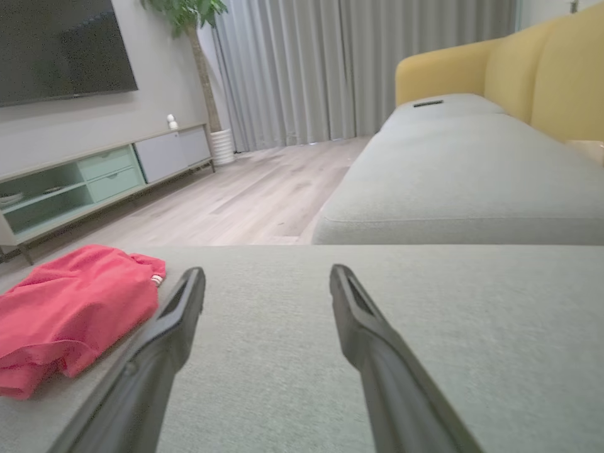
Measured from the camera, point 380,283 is 12.7 in away.
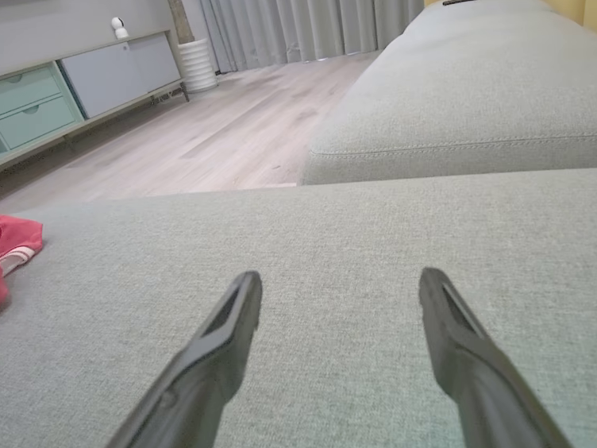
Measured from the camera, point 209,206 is 15.0 in away.
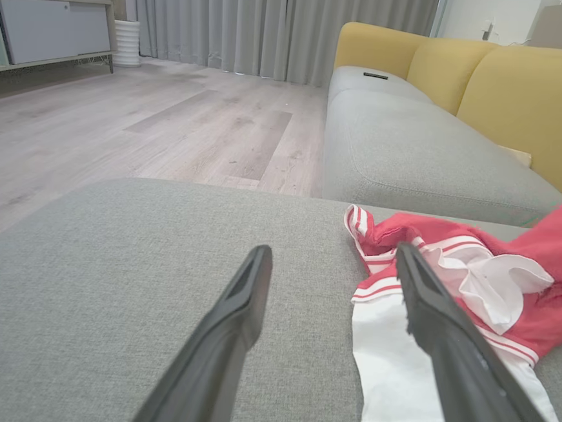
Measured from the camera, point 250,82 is 127.1 in away.
